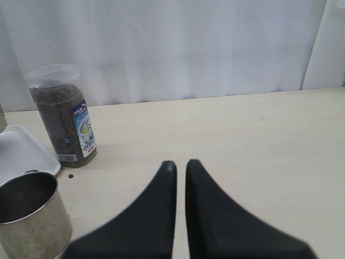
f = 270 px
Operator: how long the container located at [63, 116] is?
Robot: Somewhere around 18.3 cm.
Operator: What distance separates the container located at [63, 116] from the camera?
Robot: I'd estimate 42.6 cm.
